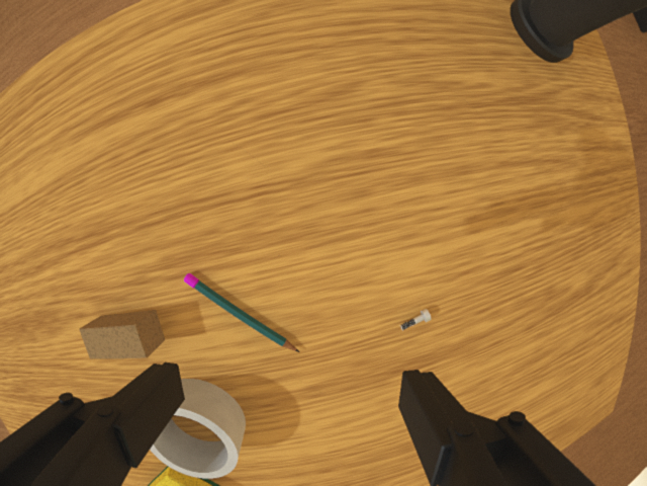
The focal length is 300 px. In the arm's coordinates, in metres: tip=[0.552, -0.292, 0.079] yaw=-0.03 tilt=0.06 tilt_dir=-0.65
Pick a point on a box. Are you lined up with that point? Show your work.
Box: pixel (122, 335)
Spot straight below the gripper: (297, 277)
Offset right in the picture ≈ -0.145 m
Offset up in the picture ≈ -0.043 m
Picture right, in the arm's axes = (cos(yaw), sin(yaw)) = (cos(-0.03), sin(-0.03)) = (1.000, -0.030)
Picture up, in the arm's axes = (-sin(yaw), cos(yaw)) = (0.030, 1.000)
Move = offset right × picture right + offset up × picture up = -0.145 × (1.000, -0.030) + (-0.043) × (0.030, 1.000) = (-0.146, -0.039) m
New position = tip + move = (0.552, -0.292) + (-0.146, -0.039) = (0.406, -0.331) m
Length of the move = √((-0.146)² + (-0.039)²) = 0.151 m
Lined up (within 0.02 m)? 0.151 ≥ 0.02, so no
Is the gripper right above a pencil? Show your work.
Pencil: pixel (238, 312)
Spot straight below the gripper: (297, 277)
Offset right in the picture ≈ -0.049 m
Offset up in the picture ≈ -0.027 m
Picture right, in the arm's axes = (cos(yaw), sin(yaw)) = (cos(-0.03), sin(-0.03)) = (1.000, -0.030)
Picture up, in the arm's axes = (-sin(yaw), cos(yaw)) = (0.030, 1.000)
Move = offset right × picture right + offset up × picture up = -0.049 × (1.000, -0.030) + (-0.027) × (0.030, 1.000) = (-0.050, -0.026) m
New position = tip + move = (0.552, -0.292) + (-0.050, -0.026) = (0.502, -0.318) m
Length of the move = √((-0.050)² + (-0.026)²) = 0.056 m
Lined up (within 0.02 m)? 0.056 ≥ 0.02, so no
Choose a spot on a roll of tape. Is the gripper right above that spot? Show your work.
Roll of tape: pixel (196, 451)
Spot straight below the gripper: (297, 277)
Offset right in the picture ≈ -0.108 m
Offset up in the picture ≈ -0.186 m
Picture right, in the arm's axes = (cos(yaw), sin(yaw)) = (cos(-0.03), sin(-0.03)) = (1.000, -0.030)
Picture up, in the arm's axes = (-sin(yaw), cos(yaw)) = (0.030, 1.000)
Move = offset right × picture right + offset up × picture up = -0.108 × (1.000, -0.030) + (-0.186) × (0.030, 1.000) = (-0.114, -0.183) m
New position = tip + move = (0.552, -0.292) + (-0.114, -0.183) = (0.438, -0.475) m
Length of the move = √((-0.114)² + (-0.183)²) = 0.216 m
Lined up (within 0.02 m)? 0.216 ≥ 0.02, so no
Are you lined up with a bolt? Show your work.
Bolt: pixel (417, 319)
Spot straight below the gripper: (297, 277)
Offset right in the picture ≈ 0.102 m
Offset up in the picture ≈ -0.037 m
Picture right, in the arm's axes = (cos(yaw), sin(yaw)) = (cos(-0.03), sin(-0.03)) = (1.000, -0.030)
Picture up, in the arm's axes = (-sin(yaw), cos(yaw)) = (0.030, 1.000)
Move = offset right × picture right + offset up × picture up = 0.102 × (1.000, -0.030) + (-0.037) × (0.030, 1.000) = (0.101, -0.040) m
New position = tip + move = (0.552, -0.292) + (0.101, -0.040) = (0.653, -0.332) m
Length of the move = √(0.101² + (-0.040)²) = 0.109 m
Lined up (within 0.02 m)? 0.109 ≥ 0.02, so no
